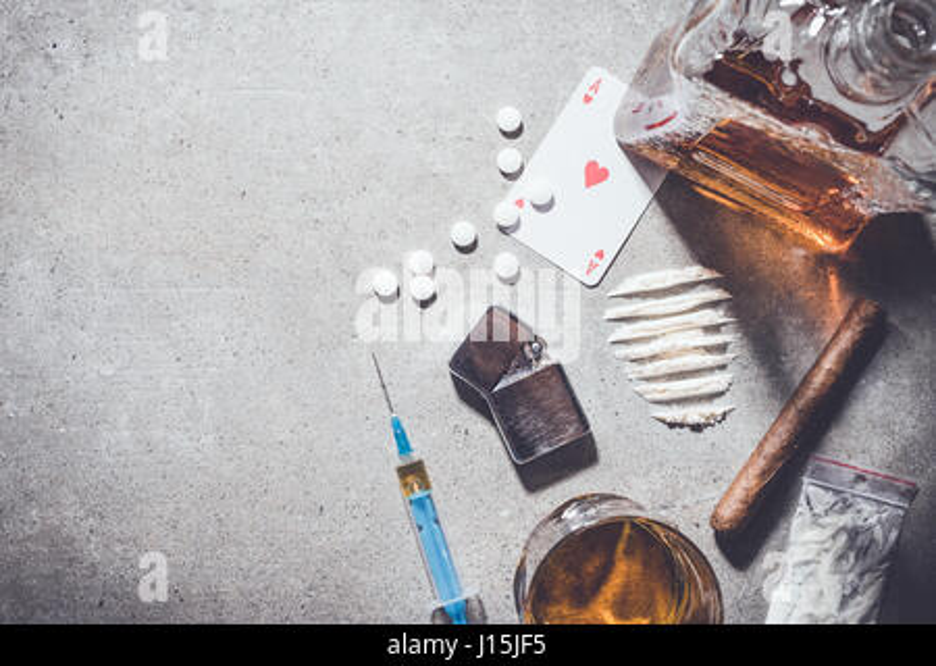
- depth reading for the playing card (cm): 50.5
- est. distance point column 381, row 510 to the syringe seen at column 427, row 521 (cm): 2.5
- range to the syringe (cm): 50.0
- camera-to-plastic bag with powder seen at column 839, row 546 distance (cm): 49.3
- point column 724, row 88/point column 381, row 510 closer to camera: point column 724, row 88
